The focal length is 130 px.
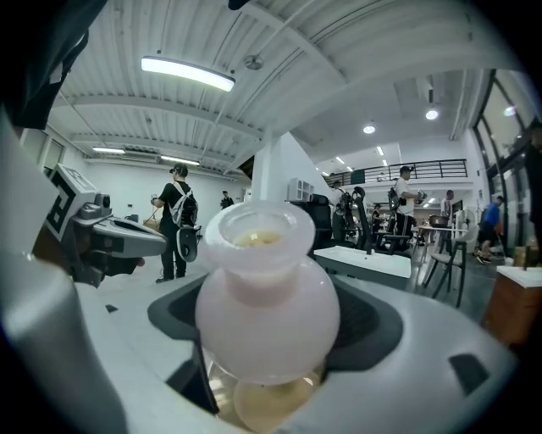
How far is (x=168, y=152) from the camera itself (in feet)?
10.56

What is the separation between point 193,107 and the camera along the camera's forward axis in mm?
1668

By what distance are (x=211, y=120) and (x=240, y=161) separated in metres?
1.70

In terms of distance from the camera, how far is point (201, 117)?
1.78m

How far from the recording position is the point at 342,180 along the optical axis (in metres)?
6.22

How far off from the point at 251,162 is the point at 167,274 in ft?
11.33

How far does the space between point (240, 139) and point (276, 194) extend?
180.6cm

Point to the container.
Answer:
(266,292)

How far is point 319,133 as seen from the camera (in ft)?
18.26

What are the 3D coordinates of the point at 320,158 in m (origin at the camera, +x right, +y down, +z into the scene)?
(2.949, -3.404, 7.006)

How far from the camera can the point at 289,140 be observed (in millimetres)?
3583

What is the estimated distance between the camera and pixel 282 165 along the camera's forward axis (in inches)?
132.70

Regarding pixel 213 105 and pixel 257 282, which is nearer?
pixel 257 282

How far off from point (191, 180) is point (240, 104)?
3700 mm

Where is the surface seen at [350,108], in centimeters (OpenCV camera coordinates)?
(301.1, -404.8, 357.0)

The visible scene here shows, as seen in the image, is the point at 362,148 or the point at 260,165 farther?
the point at 362,148

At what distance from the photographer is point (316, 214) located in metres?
1.85

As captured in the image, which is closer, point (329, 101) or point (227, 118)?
point (329, 101)
